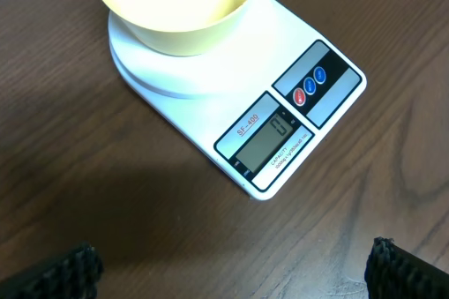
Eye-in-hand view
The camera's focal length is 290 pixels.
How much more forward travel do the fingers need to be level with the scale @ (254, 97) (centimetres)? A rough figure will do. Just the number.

17

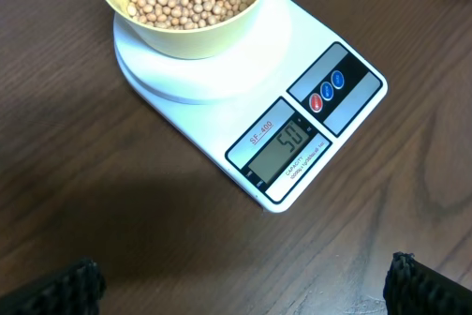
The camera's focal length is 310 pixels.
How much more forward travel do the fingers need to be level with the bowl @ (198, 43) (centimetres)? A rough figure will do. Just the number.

15

